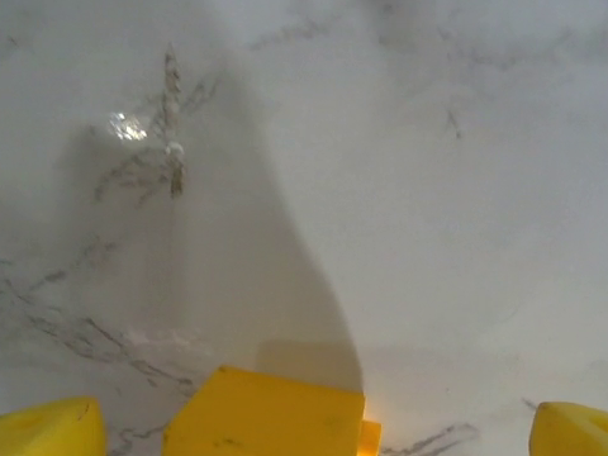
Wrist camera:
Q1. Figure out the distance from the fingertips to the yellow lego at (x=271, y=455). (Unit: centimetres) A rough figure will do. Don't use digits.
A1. One centimetre.

